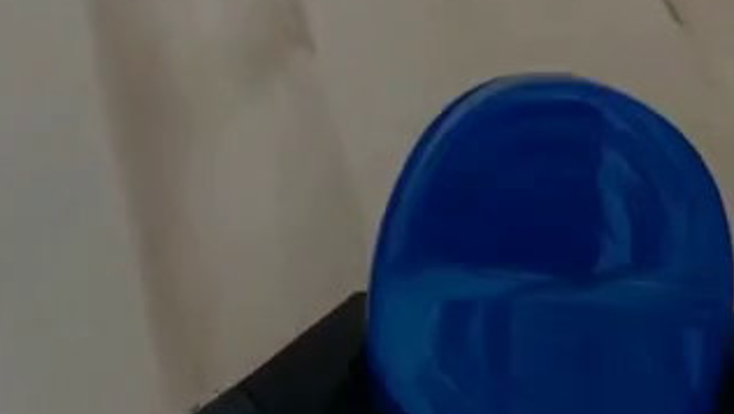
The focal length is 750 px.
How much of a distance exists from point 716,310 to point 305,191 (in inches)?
4.70

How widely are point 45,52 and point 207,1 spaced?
4.1 cm

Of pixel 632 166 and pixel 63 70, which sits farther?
pixel 63 70

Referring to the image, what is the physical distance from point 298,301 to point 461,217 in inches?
3.74

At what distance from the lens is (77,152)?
186mm

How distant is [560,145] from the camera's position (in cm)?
8.4

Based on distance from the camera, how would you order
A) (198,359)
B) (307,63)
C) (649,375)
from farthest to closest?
1. (307,63)
2. (198,359)
3. (649,375)

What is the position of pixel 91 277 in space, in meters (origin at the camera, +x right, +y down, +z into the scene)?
(-0.060, 0.016, 0.175)

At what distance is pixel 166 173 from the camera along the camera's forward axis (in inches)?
7.24

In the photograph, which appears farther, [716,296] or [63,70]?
[63,70]

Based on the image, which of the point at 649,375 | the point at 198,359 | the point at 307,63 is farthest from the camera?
the point at 307,63

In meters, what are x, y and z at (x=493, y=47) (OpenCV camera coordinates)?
(0.033, -0.042, 0.194)

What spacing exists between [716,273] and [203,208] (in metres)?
0.13

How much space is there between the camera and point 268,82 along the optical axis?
0.19 m

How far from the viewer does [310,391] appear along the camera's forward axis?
75 mm

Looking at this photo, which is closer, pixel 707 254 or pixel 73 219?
pixel 707 254

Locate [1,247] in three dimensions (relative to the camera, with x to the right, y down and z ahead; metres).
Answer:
(-0.081, 0.009, 0.179)

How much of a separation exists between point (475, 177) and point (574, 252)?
0.01 metres

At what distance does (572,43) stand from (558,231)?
12.7 centimetres

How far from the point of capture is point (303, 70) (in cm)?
19.3

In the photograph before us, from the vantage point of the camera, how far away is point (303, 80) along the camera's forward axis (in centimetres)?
19.2

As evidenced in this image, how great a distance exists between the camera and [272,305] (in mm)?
172

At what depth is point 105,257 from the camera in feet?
0.58
